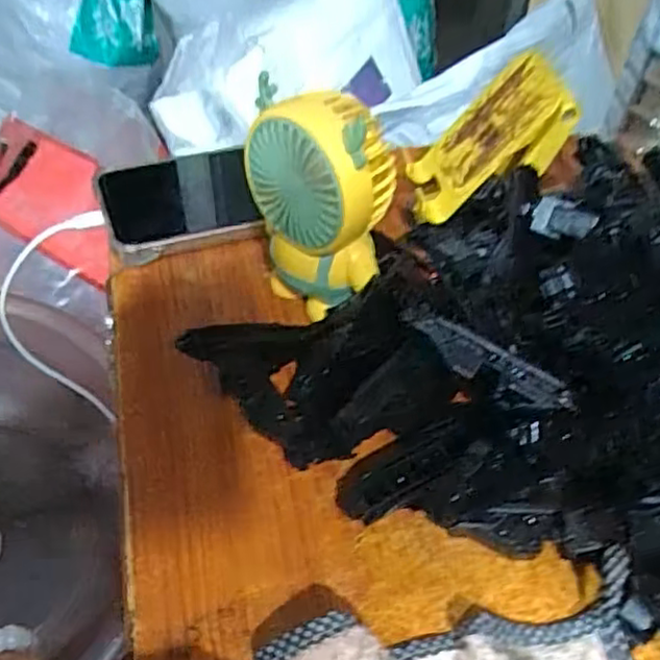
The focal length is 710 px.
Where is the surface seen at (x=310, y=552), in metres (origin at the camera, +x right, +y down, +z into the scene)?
(-0.008, 0.089, 0.276)

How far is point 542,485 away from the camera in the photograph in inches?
10.98

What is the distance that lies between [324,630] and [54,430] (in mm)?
482

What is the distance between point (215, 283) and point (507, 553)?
0.209 meters

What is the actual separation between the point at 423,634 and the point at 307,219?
186 millimetres

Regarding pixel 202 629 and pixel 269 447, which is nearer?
pixel 202 629

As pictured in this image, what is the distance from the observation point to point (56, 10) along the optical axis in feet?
3.184

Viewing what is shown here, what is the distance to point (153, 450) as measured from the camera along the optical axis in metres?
0.306

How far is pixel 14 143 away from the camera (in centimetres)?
91.7

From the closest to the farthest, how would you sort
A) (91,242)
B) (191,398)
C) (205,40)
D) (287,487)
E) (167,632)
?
(167,632) < (287,487) < (191,398) < (205,40) < (91,242)

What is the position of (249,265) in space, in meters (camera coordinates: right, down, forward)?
(-0.046, -0.036, 0.403)

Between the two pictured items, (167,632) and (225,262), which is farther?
(225,262)

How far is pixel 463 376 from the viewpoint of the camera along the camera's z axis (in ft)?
0.977

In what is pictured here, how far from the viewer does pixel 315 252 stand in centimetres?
33.4

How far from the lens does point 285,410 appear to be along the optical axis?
1.038 ft

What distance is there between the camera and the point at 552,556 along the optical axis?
0.279m

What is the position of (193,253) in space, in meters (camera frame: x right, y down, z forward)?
(-0.077, -0.042, 0.399)

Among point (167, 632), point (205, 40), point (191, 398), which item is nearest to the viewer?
point (167, 632)

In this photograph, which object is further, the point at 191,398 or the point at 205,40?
the point at 205,40

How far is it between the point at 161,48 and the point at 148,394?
2.714 ft

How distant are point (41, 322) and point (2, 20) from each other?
0.641m

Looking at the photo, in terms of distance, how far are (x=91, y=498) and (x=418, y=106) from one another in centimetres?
46.9

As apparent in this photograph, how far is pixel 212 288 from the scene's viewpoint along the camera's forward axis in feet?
1.274
